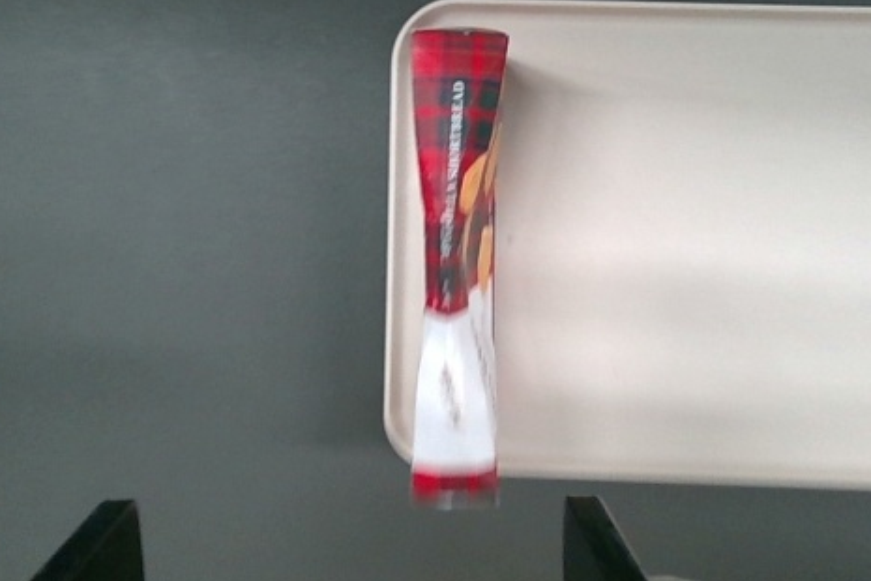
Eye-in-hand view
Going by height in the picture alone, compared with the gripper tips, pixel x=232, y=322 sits higher.
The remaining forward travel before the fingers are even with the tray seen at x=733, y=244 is 242 mm.
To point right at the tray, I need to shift 197 mm right and 28 mm up.
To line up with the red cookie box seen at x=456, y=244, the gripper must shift right.
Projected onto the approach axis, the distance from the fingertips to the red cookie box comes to 149 mm.
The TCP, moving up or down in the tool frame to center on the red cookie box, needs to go 40 mm up.
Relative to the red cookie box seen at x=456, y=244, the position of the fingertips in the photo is lower.
